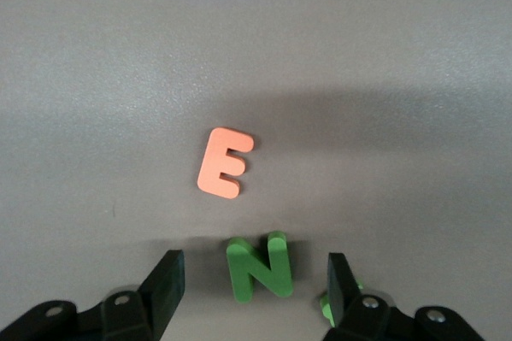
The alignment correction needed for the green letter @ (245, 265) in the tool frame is 5mm left and 5mm up.
